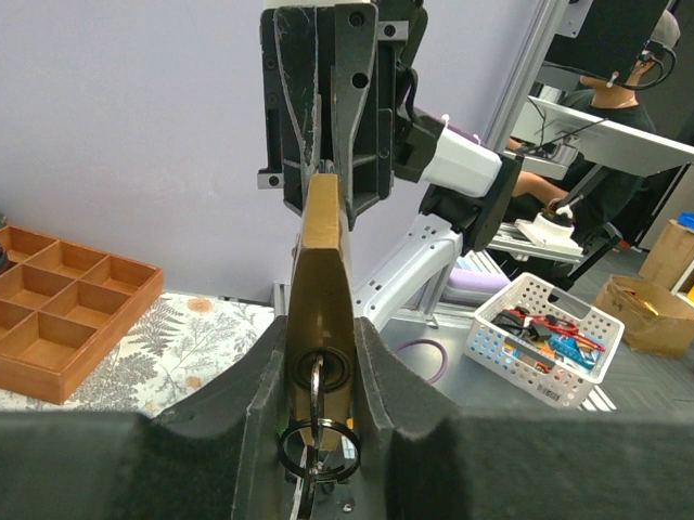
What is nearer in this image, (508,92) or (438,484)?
(438,484)

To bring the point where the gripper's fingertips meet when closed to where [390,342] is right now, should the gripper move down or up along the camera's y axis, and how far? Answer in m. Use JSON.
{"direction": "down", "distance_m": 0.122}

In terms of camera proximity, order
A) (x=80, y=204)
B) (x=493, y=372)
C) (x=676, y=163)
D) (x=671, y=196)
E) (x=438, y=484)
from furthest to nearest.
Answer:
(x=671, y=196)
(x=676, y=163)
(x=493, y=372)
(x=80, y=204)
(x=438, y=484)

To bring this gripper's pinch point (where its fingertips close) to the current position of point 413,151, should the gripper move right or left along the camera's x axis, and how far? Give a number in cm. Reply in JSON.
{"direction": "right", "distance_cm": 6.0}

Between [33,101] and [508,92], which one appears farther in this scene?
[508,92]

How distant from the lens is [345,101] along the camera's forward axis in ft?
0.726

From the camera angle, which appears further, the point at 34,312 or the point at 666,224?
the point at 666,224

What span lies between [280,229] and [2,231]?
433 millimetres

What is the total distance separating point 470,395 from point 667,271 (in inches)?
153.63

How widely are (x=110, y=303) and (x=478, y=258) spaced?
913 mm

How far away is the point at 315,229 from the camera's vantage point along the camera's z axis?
0.359ft

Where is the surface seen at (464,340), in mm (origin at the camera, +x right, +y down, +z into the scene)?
(217, 150, 872)

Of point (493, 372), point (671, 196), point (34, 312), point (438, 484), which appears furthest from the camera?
point (671, 196)

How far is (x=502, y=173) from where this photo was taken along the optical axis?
0.564 meters

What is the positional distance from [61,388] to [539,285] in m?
0.872

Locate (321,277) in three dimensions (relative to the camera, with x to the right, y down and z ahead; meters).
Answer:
(-0.006, 0.004, 0.104)

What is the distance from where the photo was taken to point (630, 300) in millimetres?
2911

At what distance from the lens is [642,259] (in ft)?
14.219

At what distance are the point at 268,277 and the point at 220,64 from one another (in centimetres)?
37.0

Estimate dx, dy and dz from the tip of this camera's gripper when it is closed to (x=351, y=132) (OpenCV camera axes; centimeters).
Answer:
(1.0, -7.9, 6.5)

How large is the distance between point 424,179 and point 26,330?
51.3 cm

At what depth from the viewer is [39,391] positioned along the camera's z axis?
509 mm

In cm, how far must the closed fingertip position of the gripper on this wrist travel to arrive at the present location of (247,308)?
65.3

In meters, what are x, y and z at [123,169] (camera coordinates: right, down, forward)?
(-0.354, -0.143, 0.721)

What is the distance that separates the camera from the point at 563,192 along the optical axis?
1369 millimetres

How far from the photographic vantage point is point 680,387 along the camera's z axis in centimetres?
257.4

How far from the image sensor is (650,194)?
4233 mm
